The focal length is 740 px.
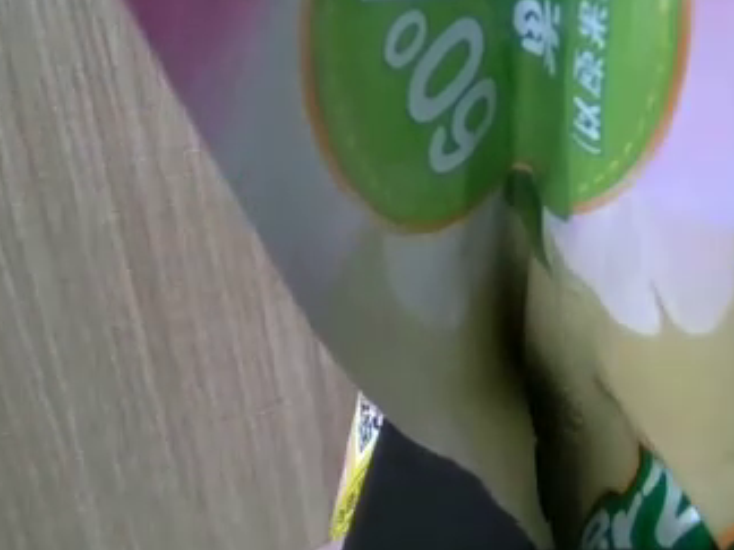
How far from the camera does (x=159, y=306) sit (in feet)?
0.774

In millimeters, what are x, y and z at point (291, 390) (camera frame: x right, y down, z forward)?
(-24, 38, 253)

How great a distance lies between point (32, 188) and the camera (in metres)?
0.221

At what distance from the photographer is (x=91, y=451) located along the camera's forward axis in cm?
23.5

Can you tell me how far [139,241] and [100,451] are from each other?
64mm

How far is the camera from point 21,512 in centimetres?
23.1

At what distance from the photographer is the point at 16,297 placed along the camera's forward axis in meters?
0.223

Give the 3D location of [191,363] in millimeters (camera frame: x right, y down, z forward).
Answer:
(-53, 27, 241)

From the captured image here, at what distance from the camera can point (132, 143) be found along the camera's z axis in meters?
0.227

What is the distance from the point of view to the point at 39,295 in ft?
0.738

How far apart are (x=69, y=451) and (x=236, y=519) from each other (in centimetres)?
5.6

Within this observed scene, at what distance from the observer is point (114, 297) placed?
231 millimetres

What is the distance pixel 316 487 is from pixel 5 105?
152 mm

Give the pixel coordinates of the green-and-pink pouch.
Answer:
[608, 173]

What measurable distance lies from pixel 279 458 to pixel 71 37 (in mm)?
144
